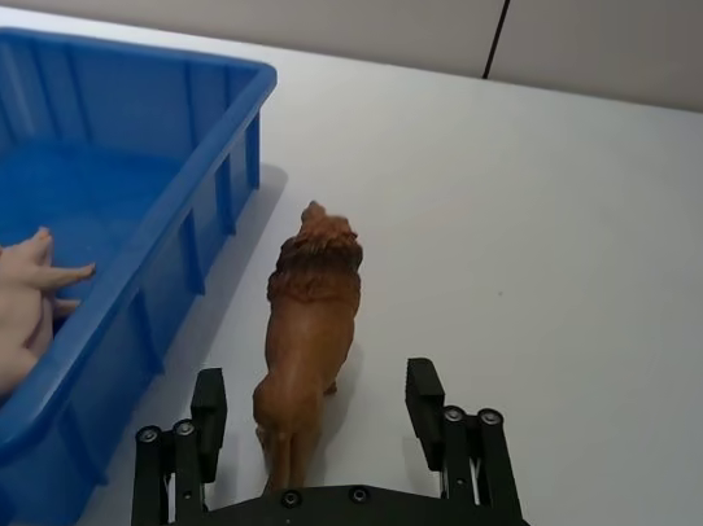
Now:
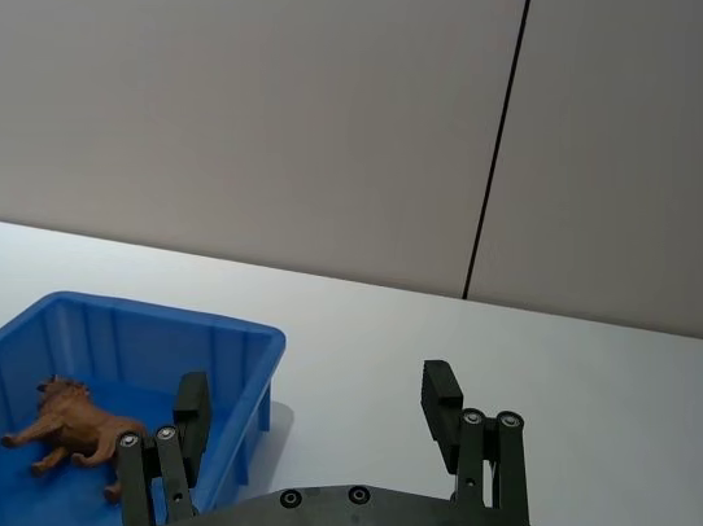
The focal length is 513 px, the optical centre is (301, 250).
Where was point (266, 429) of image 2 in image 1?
[256, 185]
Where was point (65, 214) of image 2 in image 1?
out of view
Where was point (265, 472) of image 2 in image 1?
[253, 228]
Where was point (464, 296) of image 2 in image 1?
[485, 75]
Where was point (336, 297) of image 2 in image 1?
[338, 74]
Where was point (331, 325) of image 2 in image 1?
[331, 100]
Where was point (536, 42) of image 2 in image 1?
out of view
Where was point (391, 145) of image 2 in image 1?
out of view
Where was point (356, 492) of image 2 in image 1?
on the gripper
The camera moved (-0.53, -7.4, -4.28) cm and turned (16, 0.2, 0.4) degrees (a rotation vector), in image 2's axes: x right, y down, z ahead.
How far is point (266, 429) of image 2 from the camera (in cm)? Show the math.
Match in image 1: (256, 185)
Lens distortion: small
Without the rotation = (256, 185) rotated by (-16, -0.2, -0.4) degrees = (254, 330)
Parallax in y = 330 - 429 = -99 px
Pixels from centre = 330 - 250 = 80 px
Depth = (focal length × move down - pixels from centre × move ahead) / parallax = (513 × (-7.4) - 80 × (-4.28)) / (-99) = (-3796.2 - (-342.4)) / (-99) = -3453.8 / (-99) = 34.9 cm
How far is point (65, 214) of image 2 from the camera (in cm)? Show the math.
Match in image 1: out of view, so can't triangulate
Depth by eye ≈ 62.1 cm
